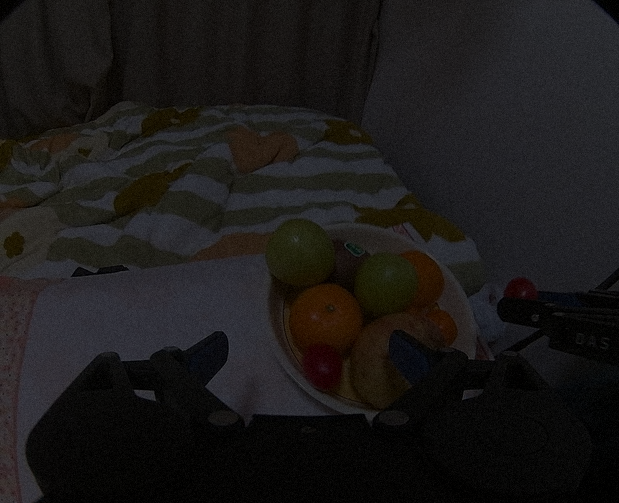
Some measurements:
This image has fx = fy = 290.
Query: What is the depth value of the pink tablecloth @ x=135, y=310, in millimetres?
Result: around 231 mm
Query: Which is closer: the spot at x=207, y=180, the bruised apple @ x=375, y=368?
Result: the bruised apple @ x=375, y=368
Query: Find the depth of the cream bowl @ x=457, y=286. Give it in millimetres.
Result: around 271 mm
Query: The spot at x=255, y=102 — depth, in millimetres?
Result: around 1153 mm
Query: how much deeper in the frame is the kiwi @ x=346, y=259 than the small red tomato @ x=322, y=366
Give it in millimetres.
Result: around 68 mm
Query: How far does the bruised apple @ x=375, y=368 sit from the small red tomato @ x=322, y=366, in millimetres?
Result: around 35 mm
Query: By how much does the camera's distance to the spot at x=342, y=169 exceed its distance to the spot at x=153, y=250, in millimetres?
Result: around 297 mm
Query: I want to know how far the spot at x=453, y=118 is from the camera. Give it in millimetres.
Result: around 709 mm
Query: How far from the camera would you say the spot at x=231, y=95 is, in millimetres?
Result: around 1090 mm
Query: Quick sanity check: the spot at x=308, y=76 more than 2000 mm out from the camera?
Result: no
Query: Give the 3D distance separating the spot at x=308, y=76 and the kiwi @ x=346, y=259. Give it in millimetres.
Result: around 1252 mm
